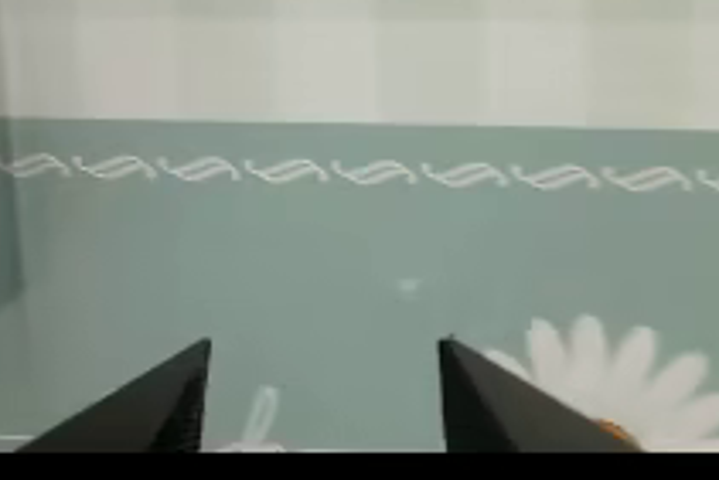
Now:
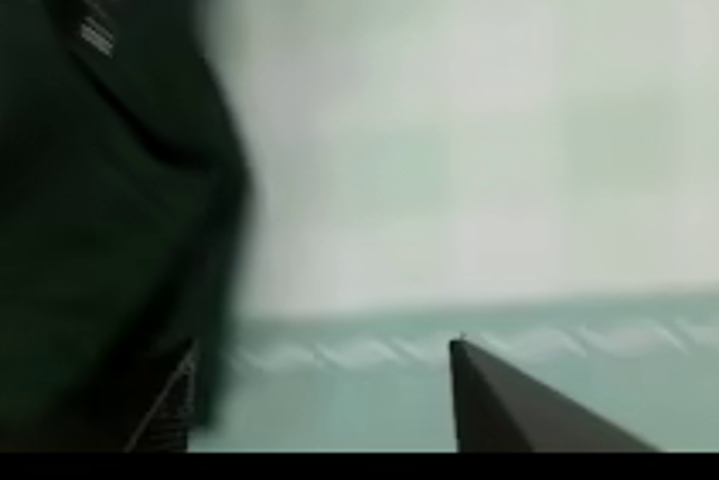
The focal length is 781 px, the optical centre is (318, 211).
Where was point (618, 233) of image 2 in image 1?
[639, 62]
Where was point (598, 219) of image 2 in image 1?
[623, 46]
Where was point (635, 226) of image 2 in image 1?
[655, 57]
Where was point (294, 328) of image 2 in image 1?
[294, 125]
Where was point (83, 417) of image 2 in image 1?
on the gripper
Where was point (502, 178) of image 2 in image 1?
out of view
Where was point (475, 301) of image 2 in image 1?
[490, 115]
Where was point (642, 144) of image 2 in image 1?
out of view
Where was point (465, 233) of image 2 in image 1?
[493, 44]
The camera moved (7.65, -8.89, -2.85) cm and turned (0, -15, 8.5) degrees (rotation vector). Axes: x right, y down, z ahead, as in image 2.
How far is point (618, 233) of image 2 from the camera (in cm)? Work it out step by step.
Match in image 1: (639, 62)
Lens distortion: small
With the camera's turn undone = (639, 62) rotated by (0, 15, -8.5) degrees = (881, -31)
Shift in y = -31 − 233 = -264 px
Pixels from centre = -31 − 211 = -242 px
Depth = (focal length × move down − pixels from centre × move ahead) ÷ shift = (781 × (-8.89) − (-242) × (-2.85)) ÷ (-264) = (-6943.09 − 689.7) ÷ (-264) = -7632.79 ÷ (-264) = 28.9 cm
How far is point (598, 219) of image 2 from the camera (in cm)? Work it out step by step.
Match in image 1: (623, 46)
Lens distortion: small
With the camera's turn undone = (623, 46) rotated by (0, 15, -8.5) degrees = (857, -45)
Shift in y = -45 − 219 = -264 px
Pixels from centre = -45 − 211 = -256 px
Depth = (focal length × move down − pixels from centre × move ahead) ÷ shift = (781 × (-8.89) − (-256) × (-2.85)) ÷ (-264) = (-6943.09 − 729.6) ÷ (-264) = -7672.69 ÷ (-264) = 29.1 cm
